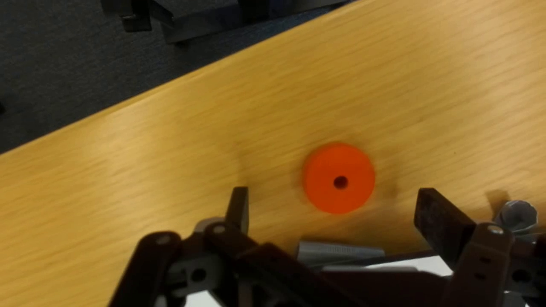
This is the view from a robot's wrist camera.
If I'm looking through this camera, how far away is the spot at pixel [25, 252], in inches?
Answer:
6.8 inches.
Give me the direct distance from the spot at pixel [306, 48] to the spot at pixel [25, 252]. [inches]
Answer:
7.4 inches.
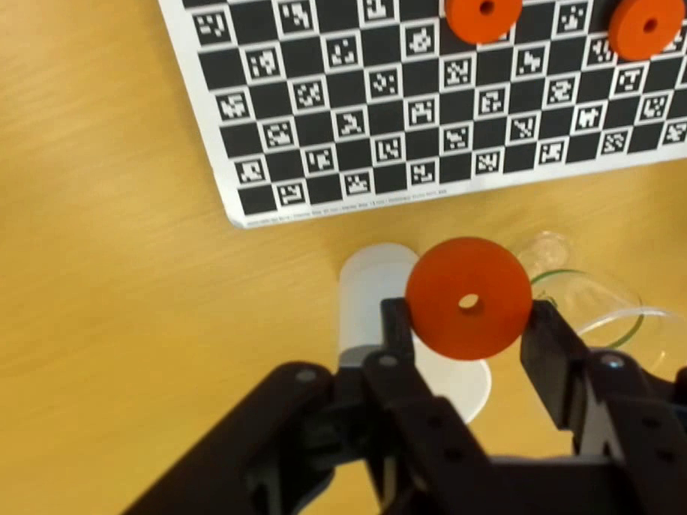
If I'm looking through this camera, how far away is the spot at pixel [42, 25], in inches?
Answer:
10.7 inches.
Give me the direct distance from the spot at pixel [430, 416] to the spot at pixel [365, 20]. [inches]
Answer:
8.8 inches.
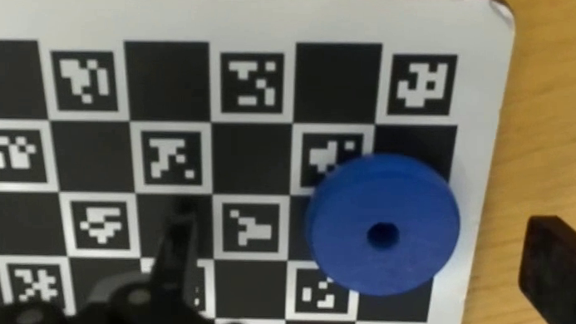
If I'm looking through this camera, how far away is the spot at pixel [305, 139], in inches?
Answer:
6.0 inches.
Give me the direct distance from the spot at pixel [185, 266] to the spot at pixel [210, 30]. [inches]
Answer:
2.1 inches.
